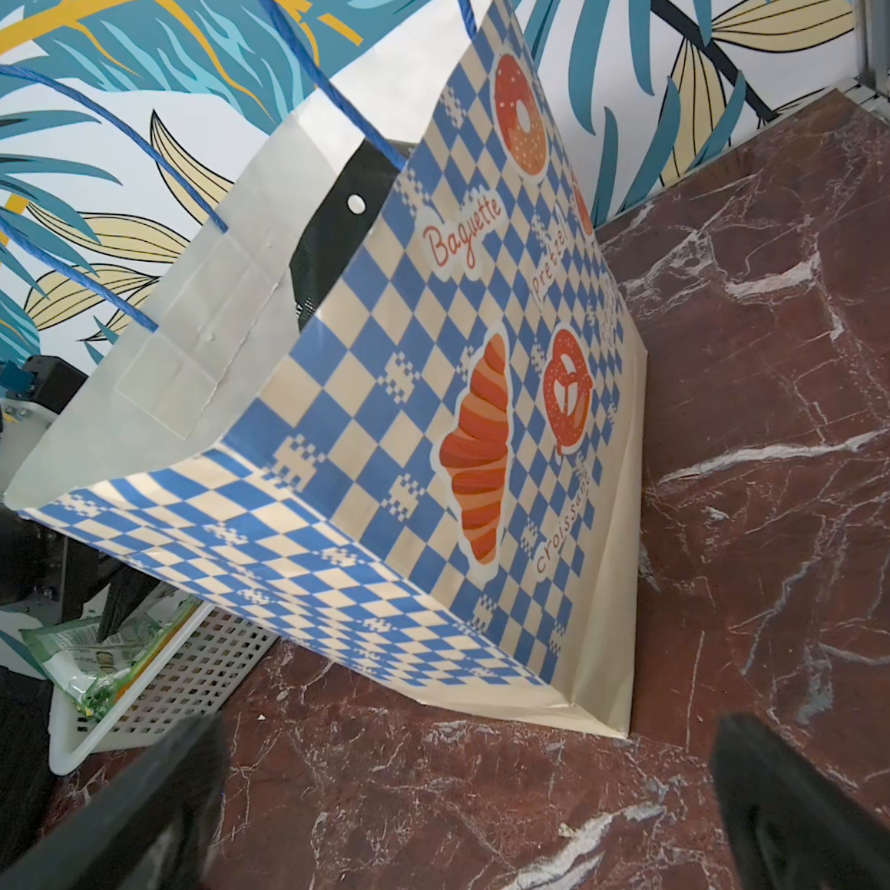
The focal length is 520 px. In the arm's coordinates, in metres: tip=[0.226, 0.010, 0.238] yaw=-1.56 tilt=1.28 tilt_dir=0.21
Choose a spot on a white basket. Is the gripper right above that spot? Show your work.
White basket: pixel (214, 650)
Going straight down, the gripper lands at: (742, 882)
Offset right in the picture ≈ -0.370 m
Offset up in the picture ≈ 0.160 m
Picture right, in the arm's axes = (cos(yaw), sin(yaw)) = (cos(-1.56), sin(-1.56)) = (0.011, -1.000)
Picture up, in the arm's axes = (-sin(yaw), cos(yaw)) = (1.000, 0.011)
Move = offset right × picture right + offset up × picture up = -0.370 × (0.011, -1.000) + 0.160 × (1.000, 0.011) = (0.156, 0.372) m
Goal = tip + move = (0.226, 0.010) + (0.156, 0.372) = (0.382, 0.382) m
Distance to move = √(0.156² + 0.372²) = 0.403 m
Lined up (within 0.02 m)? 0.403 ≥ 0.02, so no
